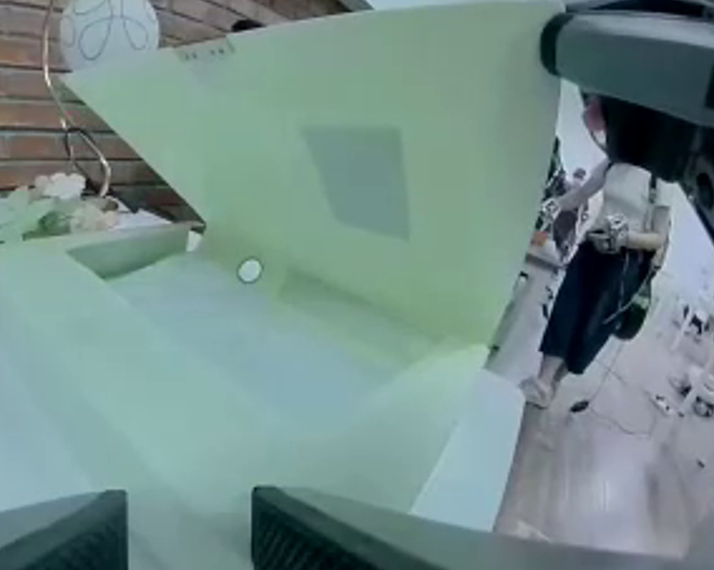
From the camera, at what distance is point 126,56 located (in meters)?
0.36

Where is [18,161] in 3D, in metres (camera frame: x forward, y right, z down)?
(0.492, -0.597, -0.254)

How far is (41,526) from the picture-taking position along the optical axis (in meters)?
0.06

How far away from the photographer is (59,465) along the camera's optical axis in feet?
0.44

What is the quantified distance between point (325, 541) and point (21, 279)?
0.23 meters

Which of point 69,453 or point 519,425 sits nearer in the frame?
point 69,453

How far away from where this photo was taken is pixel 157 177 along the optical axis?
0.82m

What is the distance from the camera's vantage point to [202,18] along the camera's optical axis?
0.77 metres

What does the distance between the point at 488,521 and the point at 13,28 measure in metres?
0.89

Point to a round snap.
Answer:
(250, 267)

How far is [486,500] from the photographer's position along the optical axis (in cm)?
23.2

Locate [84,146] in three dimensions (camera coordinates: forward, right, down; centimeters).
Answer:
(61.4, -53.2, -30.6)

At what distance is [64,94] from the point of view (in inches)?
21.05

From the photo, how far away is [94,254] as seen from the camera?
25.1 centimetres

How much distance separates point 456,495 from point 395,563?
182 mm

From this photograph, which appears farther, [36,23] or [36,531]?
[36,23]

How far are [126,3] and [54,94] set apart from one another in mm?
191
